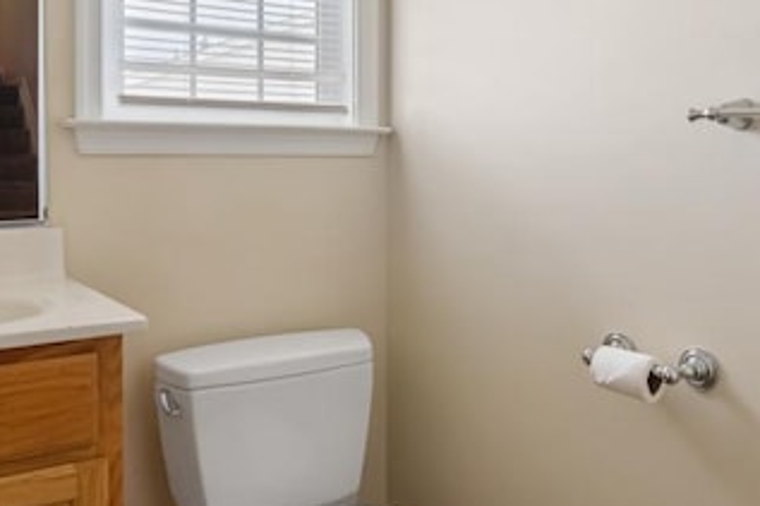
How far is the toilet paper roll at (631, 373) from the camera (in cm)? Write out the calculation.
Edge pixels: (589, 361), (665, 384)
Actual span ≈ 13.4 cm
Span in the image = √((665 − 589)² + (384 − 361)²) = 79 px
Focal length ≈ 790 px
Depth = focal length × actual span ÷ span in the image = 790 × 13.4 ÷ 79 = 134.0 cm
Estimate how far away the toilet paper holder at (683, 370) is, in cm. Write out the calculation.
Edge pixels: (581, 352), (718, 378)
Actual span ≈ 23.6 cm
Span in the image = √((718 − 581)² + (378 − 352)²) = 139 px
Depth = focal length × actual span ÷ span in the image = 790 × 23.6 ÷ 139 = 134.1 cm
